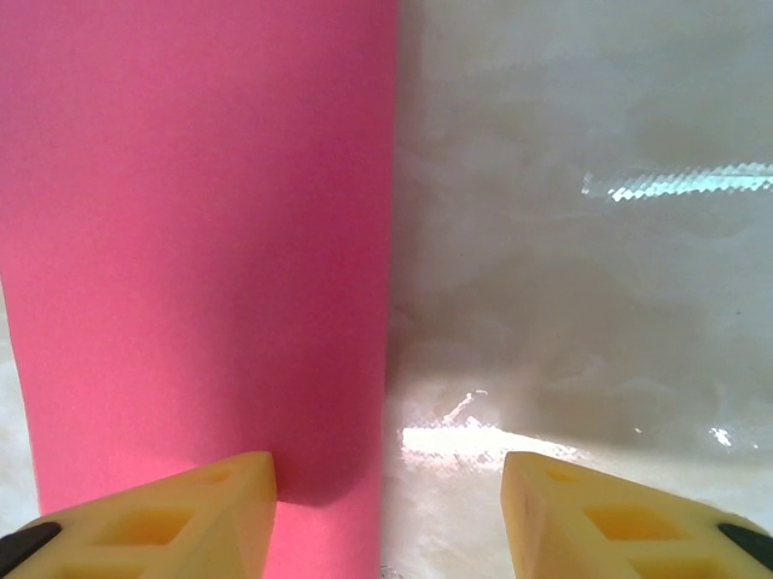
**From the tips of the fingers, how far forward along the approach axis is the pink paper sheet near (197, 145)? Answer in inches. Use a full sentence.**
The along-axis distance from the fingertips to the pink paper sheet near (197, 145) works out to 0.6 inches.

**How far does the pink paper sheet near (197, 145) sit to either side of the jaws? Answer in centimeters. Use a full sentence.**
Seen from the wrist camera, the pink paper sheet near (197, 145) is offset from the fingertips by 3.3 centimeters left.

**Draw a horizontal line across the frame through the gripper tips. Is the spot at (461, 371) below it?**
No.

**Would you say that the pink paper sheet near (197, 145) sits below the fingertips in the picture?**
No.

